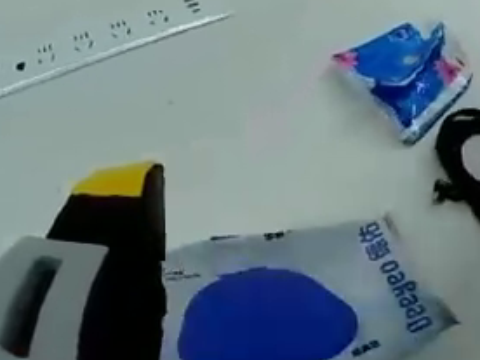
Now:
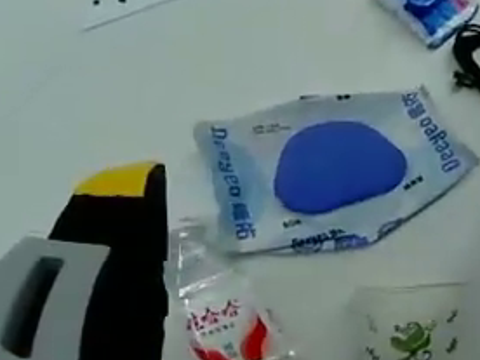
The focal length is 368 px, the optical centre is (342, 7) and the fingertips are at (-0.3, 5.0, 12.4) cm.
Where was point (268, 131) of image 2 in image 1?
[170, 278]
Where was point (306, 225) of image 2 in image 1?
out of view
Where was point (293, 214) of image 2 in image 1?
out of view
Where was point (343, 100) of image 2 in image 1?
[273, 239]
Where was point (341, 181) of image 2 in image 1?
[267, 345]
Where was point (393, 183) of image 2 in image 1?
[338, 348]
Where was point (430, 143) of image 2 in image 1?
[393, 295]
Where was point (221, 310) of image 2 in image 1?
out of view
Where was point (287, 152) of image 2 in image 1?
[195, 308]
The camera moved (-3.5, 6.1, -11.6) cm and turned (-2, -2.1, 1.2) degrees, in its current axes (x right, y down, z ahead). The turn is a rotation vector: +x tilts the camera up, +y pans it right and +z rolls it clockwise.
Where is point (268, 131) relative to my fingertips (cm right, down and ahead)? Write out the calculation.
Same point in image 1: (170, 278)
Lens distortion: too large to triangulate
Depth ≈ 28.2 cm
Right of the camera ≈ -6.0 cm
Down from the camera ≈ 10.0 cm
Offset = (right, down, depth) - fingertips = (-6.0, 10.0, 28.2) - (-0.3, 5.0, 12.4) = (-5.7, 5.0, 15.8) cm
Between the fingers? no
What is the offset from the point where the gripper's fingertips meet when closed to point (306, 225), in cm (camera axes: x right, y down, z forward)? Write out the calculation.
Same point in image 1: out of view, so can't triangulate
Depth ≈ 23.3 cm
Right of the camera ≈ -2.6 cm
Down from the camera ≈ 15.8 cm
Offset = (right, down, depth) - fingertips = (-2.6, 15.8, 23.3) - (-0.3, 5.0, 12.4) = (-2.3, 10.8, 10.9) cm
Between the fingers? no
